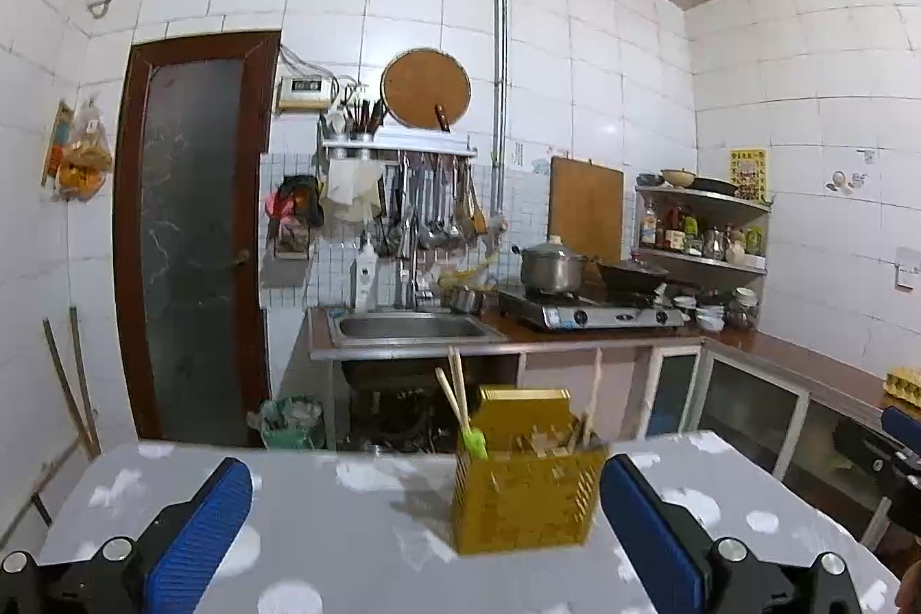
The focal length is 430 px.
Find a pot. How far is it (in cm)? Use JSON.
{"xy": [551, 269], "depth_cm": 142.5}
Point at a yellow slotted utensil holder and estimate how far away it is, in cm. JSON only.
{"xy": [523, 510], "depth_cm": 40.4}
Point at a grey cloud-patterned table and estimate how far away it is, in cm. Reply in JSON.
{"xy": [355, 592], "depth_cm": 35.4}
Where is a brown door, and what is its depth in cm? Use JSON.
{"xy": [194, 235], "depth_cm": 142.8}
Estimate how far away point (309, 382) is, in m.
1.68
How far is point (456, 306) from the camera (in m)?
1.65
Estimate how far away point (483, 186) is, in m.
1.65
